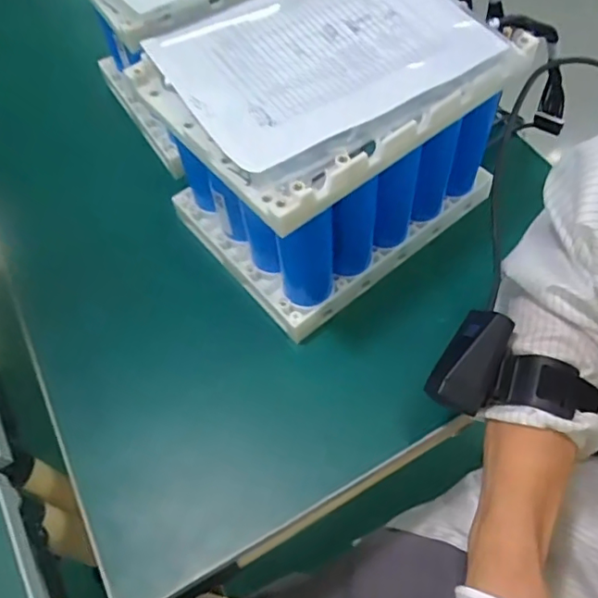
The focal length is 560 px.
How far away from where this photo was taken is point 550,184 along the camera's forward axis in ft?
1.216

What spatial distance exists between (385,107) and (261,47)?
102mm

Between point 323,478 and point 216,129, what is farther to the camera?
point 323,478

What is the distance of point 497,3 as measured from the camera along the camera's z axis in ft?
1.690

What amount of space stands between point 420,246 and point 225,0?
0.254m

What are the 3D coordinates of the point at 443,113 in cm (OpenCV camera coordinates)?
(9.7, -12.5, 36.8)

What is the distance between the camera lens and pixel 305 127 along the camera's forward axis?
35.2cm

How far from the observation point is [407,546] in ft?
1.652

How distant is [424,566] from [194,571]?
0.211 m

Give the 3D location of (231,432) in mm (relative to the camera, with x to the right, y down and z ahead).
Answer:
(-51, 103, 442)

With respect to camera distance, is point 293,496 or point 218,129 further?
point 293,496

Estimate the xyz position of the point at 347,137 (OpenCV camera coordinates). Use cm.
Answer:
(3.1, -10.3, 35.3)

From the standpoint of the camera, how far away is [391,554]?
0.504 metres

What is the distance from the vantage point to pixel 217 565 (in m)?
0.386

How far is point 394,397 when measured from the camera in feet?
1.438

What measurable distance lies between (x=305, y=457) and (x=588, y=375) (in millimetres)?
208

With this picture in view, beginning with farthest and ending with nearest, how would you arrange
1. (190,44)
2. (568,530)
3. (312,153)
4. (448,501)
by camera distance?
(448,501), (568,530), (190,44), (312,153)

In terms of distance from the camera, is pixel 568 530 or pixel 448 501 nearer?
pixel 568 530

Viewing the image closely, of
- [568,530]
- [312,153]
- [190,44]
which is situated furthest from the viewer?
[568,530]

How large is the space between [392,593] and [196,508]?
0.199 m

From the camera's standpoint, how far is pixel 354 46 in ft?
1.280

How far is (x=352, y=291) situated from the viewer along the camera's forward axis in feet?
1.509

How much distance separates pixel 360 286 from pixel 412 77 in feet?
0.561
